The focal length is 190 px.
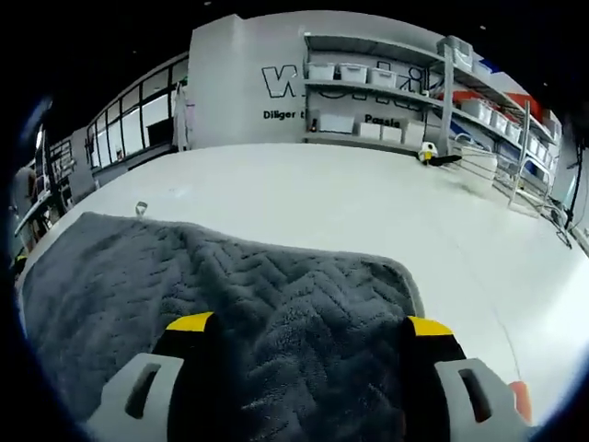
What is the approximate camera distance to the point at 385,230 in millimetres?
213

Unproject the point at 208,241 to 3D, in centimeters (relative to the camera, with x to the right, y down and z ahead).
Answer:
(-9.2, 1.1, 16.6)

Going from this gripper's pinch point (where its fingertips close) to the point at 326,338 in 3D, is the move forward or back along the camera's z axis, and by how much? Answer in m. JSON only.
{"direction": "back", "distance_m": 0.026}

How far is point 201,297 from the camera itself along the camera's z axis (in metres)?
0.12

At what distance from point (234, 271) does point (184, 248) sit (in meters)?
0.07

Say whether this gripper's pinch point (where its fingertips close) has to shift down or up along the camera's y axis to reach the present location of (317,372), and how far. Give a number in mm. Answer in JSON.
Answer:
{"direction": "down", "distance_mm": 21}

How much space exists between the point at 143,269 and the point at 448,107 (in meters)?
2.31

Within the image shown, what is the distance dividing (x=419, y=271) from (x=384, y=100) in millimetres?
2542

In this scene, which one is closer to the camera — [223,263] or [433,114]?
[223,263]

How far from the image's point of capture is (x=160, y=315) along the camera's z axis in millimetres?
103

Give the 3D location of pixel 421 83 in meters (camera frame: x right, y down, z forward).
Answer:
(1.483, -1.889, 1.621)

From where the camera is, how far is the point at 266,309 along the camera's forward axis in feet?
0.38

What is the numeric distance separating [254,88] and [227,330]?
8.984 ft

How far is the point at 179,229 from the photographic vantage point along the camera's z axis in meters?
0.19

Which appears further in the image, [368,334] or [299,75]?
[299,75]

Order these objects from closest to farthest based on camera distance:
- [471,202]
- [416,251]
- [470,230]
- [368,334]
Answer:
[368,334]
[416,251]
[470,230]
[471,202]

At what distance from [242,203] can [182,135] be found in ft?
8.53

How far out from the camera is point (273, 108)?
2132 mm

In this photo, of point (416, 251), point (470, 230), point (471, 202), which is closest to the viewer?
point (416, 251)

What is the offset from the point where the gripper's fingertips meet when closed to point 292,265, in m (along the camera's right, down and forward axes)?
(-0.022, -0.027, 0.024)

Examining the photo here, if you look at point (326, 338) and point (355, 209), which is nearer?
point (326, 338)

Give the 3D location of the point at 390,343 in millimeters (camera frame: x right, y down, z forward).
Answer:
(47, 63, 88)

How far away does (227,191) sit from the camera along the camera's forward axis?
31.2 cm

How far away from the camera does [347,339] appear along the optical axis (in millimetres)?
100

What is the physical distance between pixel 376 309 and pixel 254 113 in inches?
106.26

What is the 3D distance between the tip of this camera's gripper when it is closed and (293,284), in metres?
0.03

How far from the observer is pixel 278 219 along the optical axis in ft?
0.76
